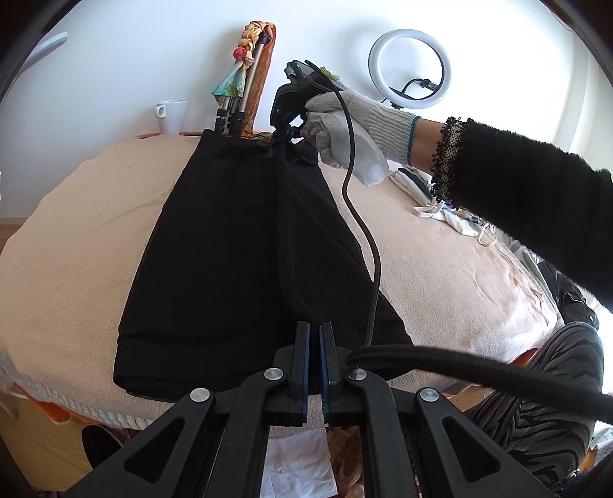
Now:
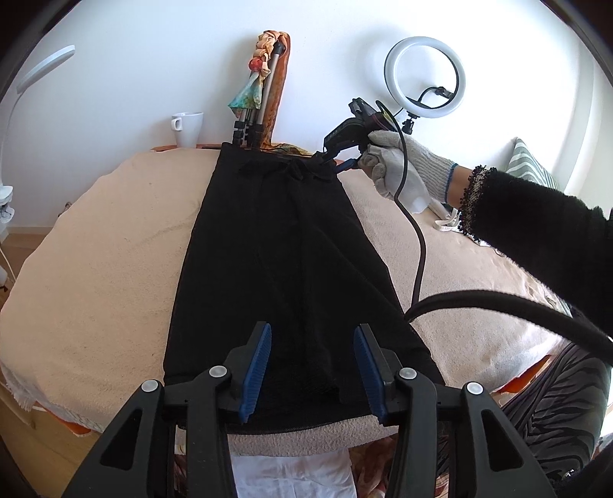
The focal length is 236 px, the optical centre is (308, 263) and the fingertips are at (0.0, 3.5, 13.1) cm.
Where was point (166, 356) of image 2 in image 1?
[122, 321]
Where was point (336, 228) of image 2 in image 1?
[310, 206]
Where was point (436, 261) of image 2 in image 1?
[414, 244]
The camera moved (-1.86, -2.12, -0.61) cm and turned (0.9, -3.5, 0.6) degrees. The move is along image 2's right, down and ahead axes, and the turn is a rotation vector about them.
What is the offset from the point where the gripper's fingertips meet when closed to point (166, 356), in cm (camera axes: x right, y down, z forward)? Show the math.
Match in image 1: (122, 321)
Lens distortion: too large to triangulate
Depth ≈ 12.3 cm
Right of the camera ≈ -9.1 cm
Down from the camera ≈ 6.0 cm
Offset = (right, down, depth) - fingertips = (-9.1, 6.0, 12.3) - (0.0, 3.5, 13.1) = (-9.1, 2.5, -0.8) cm
Is that point where the fingertips would close? no
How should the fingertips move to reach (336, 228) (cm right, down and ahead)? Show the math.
Match in image 1: (310, 206)
Lens distortion: small
Without the rotation = (310, 206) rotated by (-0.9, 3.5, -0.6) degrees = (324, 210)
Disparity in y = 210 - 228 = -18 px
Pixels from centre = 210 - 263 = -53 px
Depth = (focal length * move down - pixels from centre * move ahead) / disparity = (236 * (-2.12) - (-53) * (-0.61)) / (-18) = (-500.32 - 32.33) / (-18) = -532.65 / (-18) = 29.6 cm
Right of the camera = (x - centre x) * depth / focal length = (336 - 308) * 29.6 / 236 = 3.5 cm
Down from the camera = (y - centre y) * depth / focal length = (228 - 263) * 29.6 / 236 = -4.4 cm
Offset = (right, down, depth) - fingertips = (3.5, -4.4, 29.6) - (0.0, 3.5, 13.1) = (3.5, -7.9, 16.5) cm
Is that point where the fingertips would close? no
